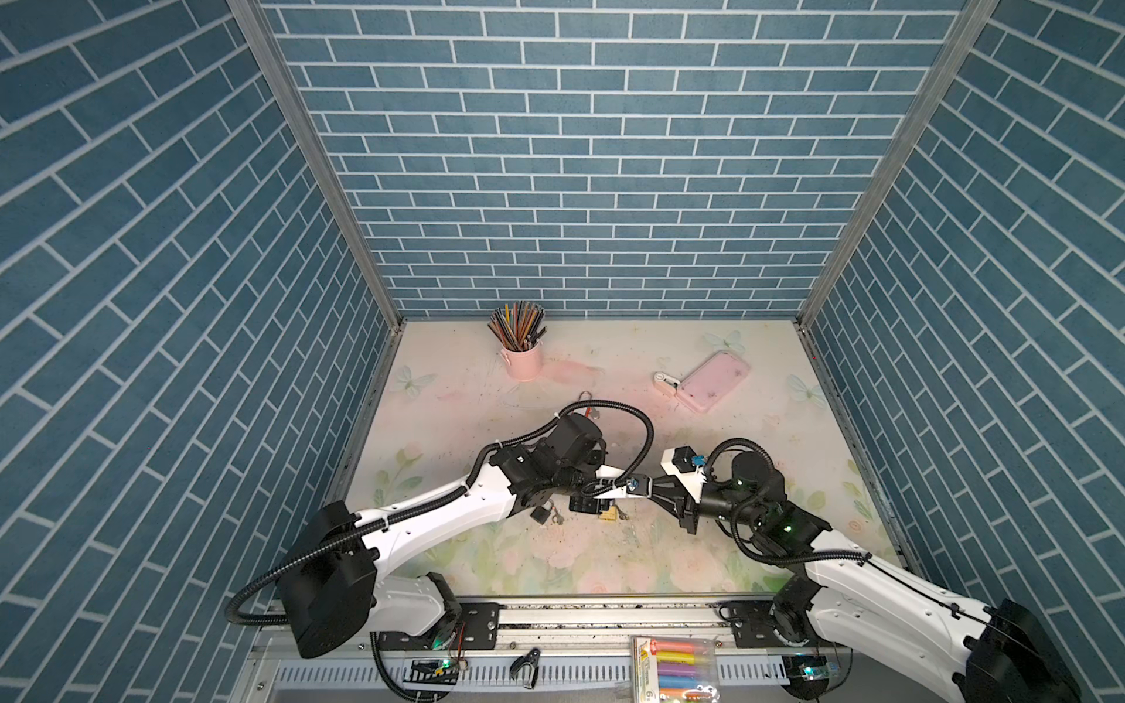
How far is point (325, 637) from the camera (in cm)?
42.3
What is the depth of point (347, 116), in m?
0.849
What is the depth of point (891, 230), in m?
0.944
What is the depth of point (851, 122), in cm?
86.7
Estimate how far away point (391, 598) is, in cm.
52.2
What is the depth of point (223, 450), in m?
0.669
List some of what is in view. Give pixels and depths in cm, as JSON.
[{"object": "large brass padlock", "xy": [613, 512], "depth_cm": 88.5}, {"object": "red padlock", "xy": [590, 412], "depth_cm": 103.8}, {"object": "black metal clip", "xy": [531, 658], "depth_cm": 71.0}, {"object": "white small device", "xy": [659, 376], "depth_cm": 108.0}, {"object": "coloured pencils bundle", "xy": [519, 326], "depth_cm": 105.4}, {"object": "pink case", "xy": [709, 384], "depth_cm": 108.2}]
